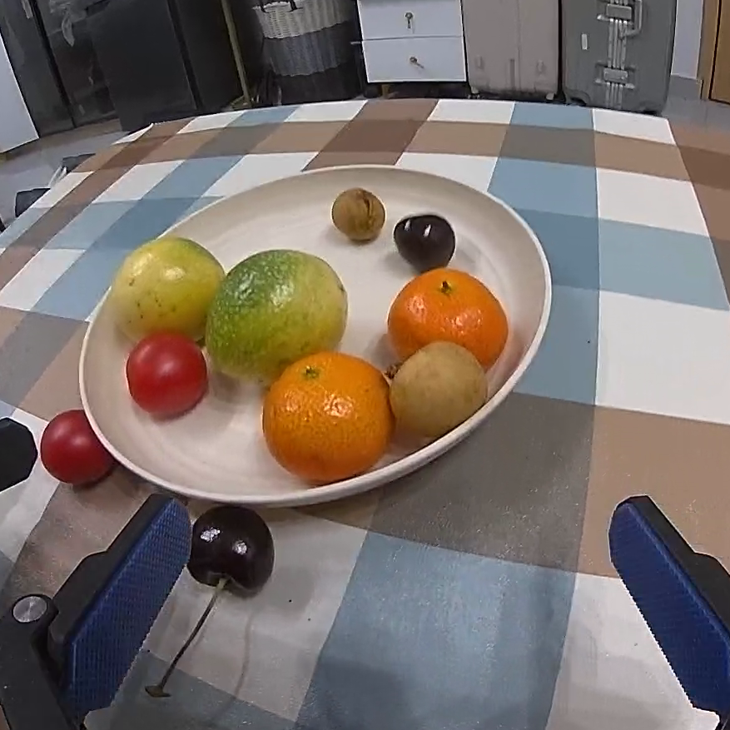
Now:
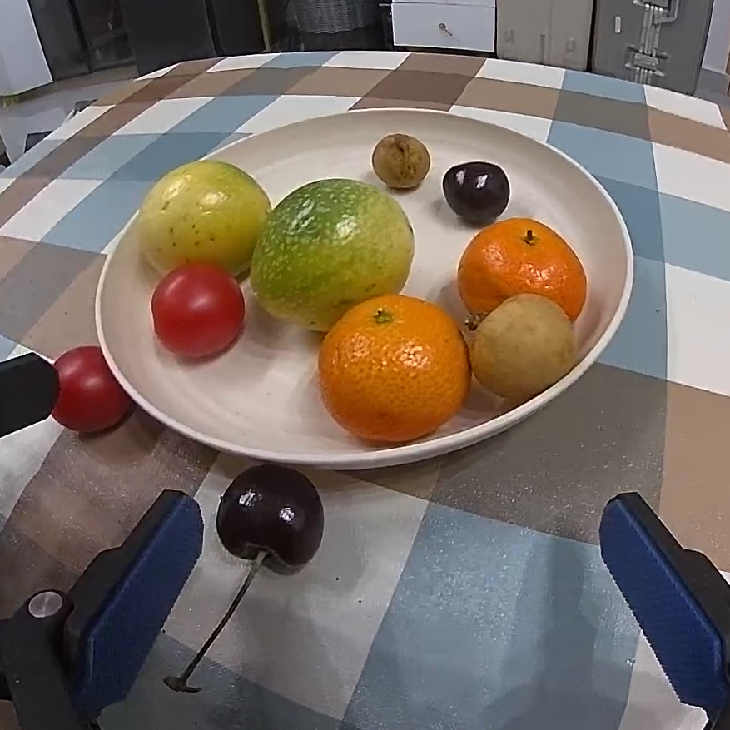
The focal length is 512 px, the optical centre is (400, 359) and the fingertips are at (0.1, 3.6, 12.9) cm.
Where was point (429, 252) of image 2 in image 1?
[371, 304]
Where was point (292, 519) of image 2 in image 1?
[245, 551]
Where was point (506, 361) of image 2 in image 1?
[415, 405]
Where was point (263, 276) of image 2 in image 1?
[214, 343]
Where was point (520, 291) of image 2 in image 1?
[435, 339]
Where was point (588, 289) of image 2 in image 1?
[509, 327]
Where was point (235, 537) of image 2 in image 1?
[200, 567]
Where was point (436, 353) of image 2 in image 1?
[356, 402]
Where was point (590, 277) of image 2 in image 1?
[512, 316]
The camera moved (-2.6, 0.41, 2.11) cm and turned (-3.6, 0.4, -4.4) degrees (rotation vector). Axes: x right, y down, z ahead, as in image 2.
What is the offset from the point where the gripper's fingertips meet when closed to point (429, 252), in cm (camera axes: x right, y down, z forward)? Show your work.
In image 1: (371, 304)
Lens distortion: small
Corrected for the turn = (371, 304) rotated by (3.6, -0.4, 4.4) degrees = (373, 269)
Shift in x = 373 − 429 = -56 px
Pixels from centre = 373 − 400 = -27 px
Depth = (focal length × move right − pixels from centre × move ahead) ÷ shift = (512 × (-2.6) − (-27) × 2.11) ÷ (-56) = (-1331.2 − (-56.97)) ÷ (-56) = -1274.23 ÷ (-56) = 22.8 cm
Right of the camera = (x − centre x) × depth ÷ focal length = (429 − 400) × 22.8 ÷ 512 = 1.3 cm
Down from the camera = (y − centre y) × depth ÷ focal length = (252 − 359) × 22.8 ÷ 512 = -4.8 cm
From the fingertips = (right, down, depth) − fingertips = (1.3, -4.8, 22.8) − (0.1, 3.6, 12.9) = (1.2, -8.4, 9.9) cm
Between the fingers? no
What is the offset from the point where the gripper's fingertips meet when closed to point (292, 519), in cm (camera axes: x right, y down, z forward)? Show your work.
In image 1: (245, 551)
Lens distortion: too large to triangulate
Depth by eye ≈ 13.2 cm
Right of the camera ≈ -3.0 cm
Down from the camera ≈ 4.4 cm
From the fingertips = (right, down, depth) − fingertips = (-3.0, 4.4, 13.2) − (0.1, 3.6, 12.9) = (-3.1, 0.8, 0.3) cm
Between the fingers? maybe
